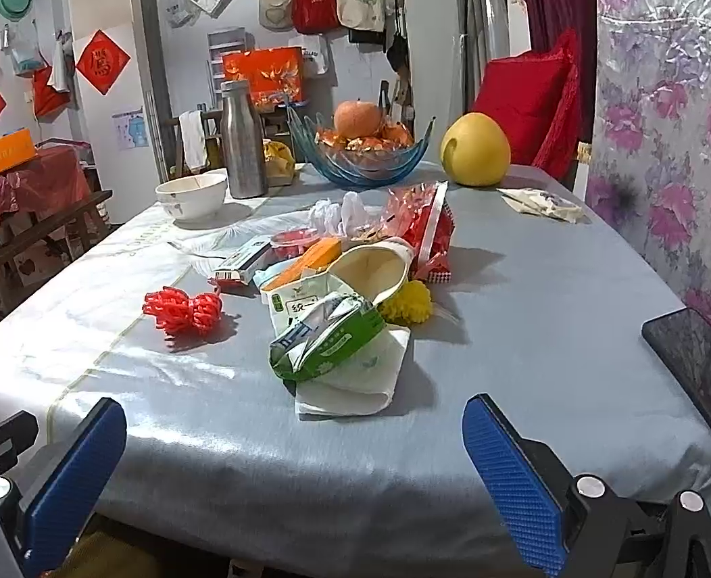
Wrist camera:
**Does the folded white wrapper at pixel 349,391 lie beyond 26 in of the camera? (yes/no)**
no

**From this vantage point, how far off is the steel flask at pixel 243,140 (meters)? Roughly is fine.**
0.61 m

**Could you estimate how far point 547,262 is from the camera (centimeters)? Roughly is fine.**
45 cm

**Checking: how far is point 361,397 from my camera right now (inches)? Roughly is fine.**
10 in

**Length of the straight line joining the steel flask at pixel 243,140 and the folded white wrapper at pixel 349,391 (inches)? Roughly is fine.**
19 in

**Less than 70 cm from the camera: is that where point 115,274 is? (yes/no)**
yes

